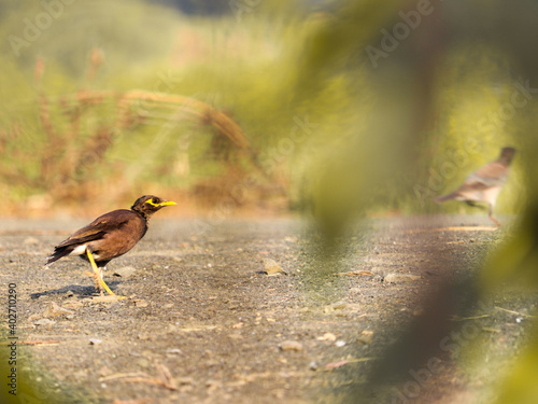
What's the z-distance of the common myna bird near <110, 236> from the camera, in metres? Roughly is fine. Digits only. 1.62
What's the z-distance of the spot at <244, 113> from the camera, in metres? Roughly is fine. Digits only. 0.96
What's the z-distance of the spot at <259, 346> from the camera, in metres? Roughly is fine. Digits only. 1.09
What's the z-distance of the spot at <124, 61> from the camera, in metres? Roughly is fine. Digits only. 1.14
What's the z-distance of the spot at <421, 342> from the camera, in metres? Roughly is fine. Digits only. 0.89
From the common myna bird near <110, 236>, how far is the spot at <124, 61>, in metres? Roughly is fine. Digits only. 0.53
